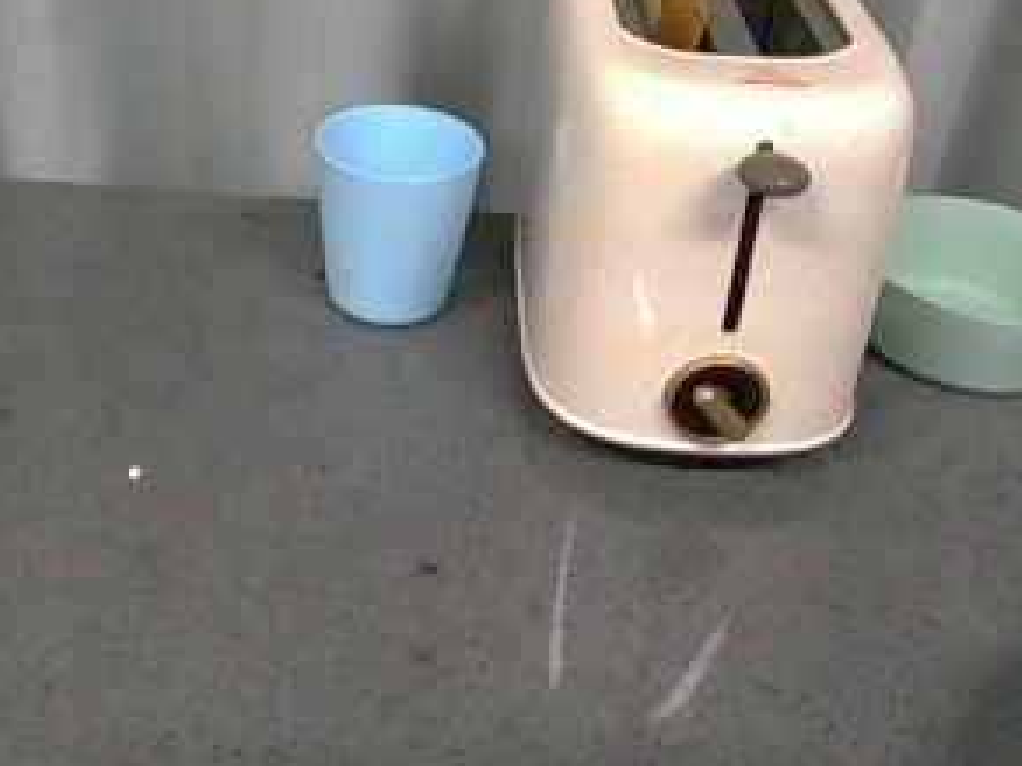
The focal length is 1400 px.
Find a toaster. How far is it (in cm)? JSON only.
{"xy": [712, 211], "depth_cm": 50.2}
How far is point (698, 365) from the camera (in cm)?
53.4
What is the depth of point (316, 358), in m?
0.628
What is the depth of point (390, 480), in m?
0.555
